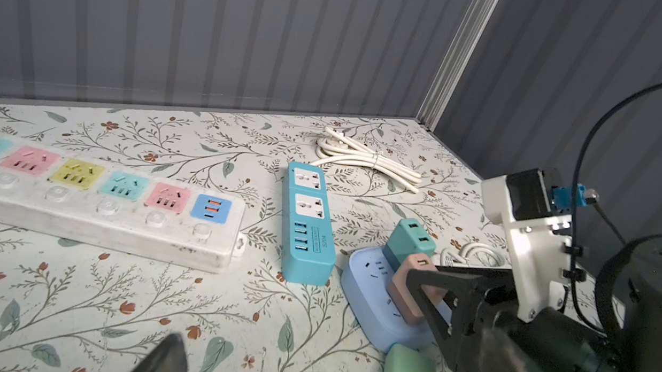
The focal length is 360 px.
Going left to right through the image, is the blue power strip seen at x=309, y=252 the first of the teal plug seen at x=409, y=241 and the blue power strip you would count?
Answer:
Yes
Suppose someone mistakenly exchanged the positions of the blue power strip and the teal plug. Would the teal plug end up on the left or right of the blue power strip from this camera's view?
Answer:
Left
